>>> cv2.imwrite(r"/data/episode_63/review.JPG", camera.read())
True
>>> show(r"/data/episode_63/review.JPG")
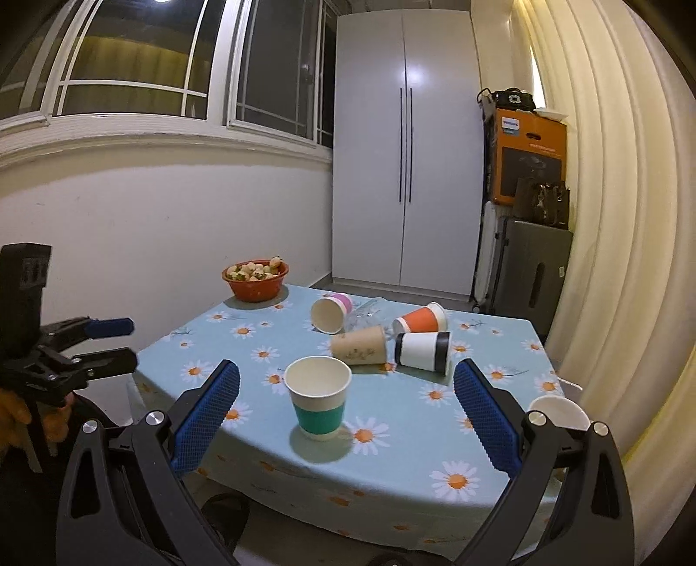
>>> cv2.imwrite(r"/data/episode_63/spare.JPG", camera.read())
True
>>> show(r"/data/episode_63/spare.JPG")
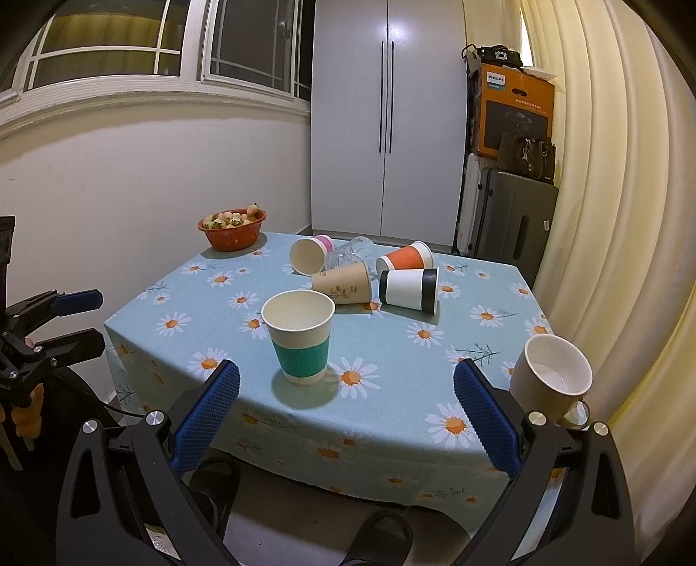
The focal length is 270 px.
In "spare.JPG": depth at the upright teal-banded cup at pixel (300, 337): 0.248 meters
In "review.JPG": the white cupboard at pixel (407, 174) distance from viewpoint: 1.562 meters
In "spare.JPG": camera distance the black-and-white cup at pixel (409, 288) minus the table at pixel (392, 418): 0.140 meters
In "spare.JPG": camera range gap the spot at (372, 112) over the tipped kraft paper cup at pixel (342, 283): 1.001 meters
